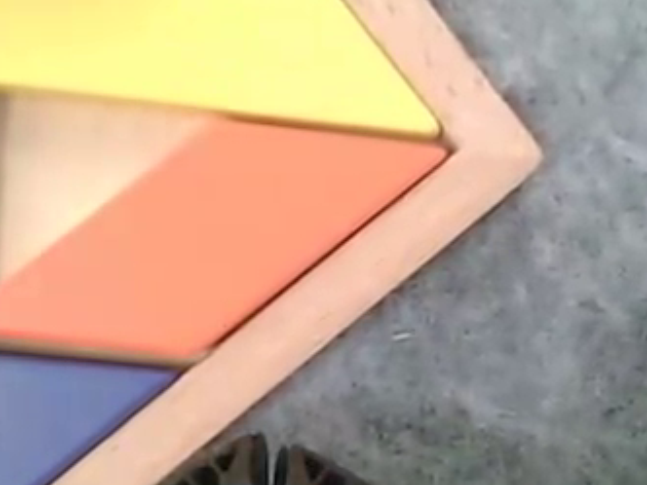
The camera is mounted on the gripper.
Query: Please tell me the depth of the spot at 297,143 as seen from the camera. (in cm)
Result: 13.1 centimetres
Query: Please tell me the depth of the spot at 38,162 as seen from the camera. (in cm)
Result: 13.5 centimetres
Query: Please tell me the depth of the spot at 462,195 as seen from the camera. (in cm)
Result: 13.3 centimetres
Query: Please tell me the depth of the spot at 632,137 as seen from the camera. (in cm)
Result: 14.2 centimetres
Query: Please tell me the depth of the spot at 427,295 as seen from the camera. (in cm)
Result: 14.0 centimetres
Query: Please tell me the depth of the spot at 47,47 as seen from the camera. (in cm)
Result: 12.8 centimetres
